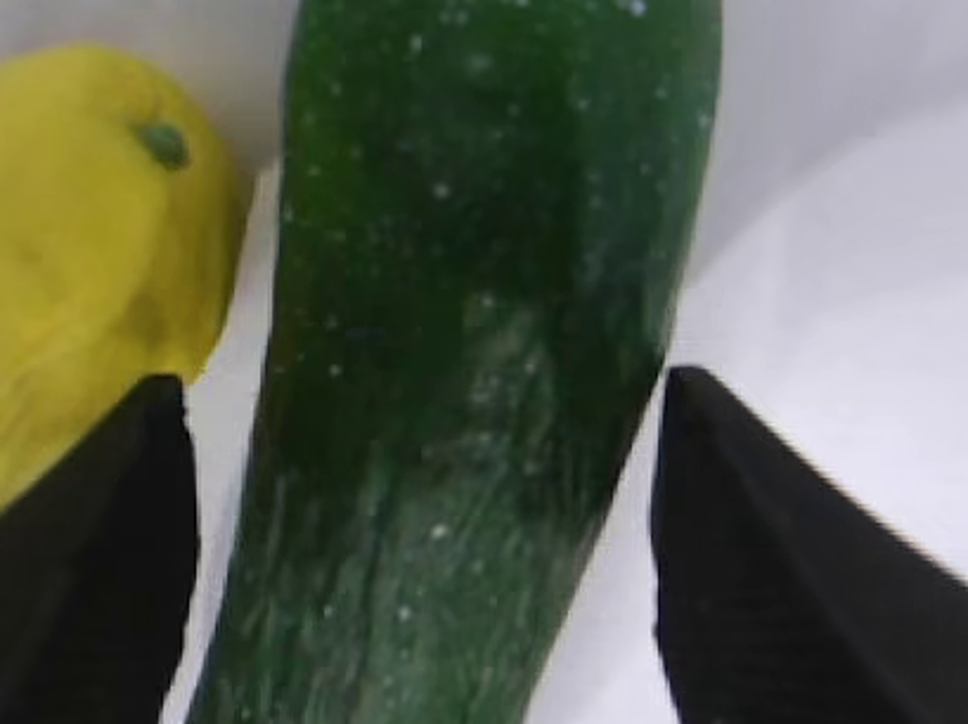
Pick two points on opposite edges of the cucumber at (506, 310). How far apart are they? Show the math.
Actual size: about 4.0 cm
Opposite edges: (277, 272), (667, 338)
Size in the image = sqrt((667 - 277)^2 + (338 - 272)^2) = 396 px
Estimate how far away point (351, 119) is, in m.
0.107
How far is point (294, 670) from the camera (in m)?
0.117
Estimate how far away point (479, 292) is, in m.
0.105
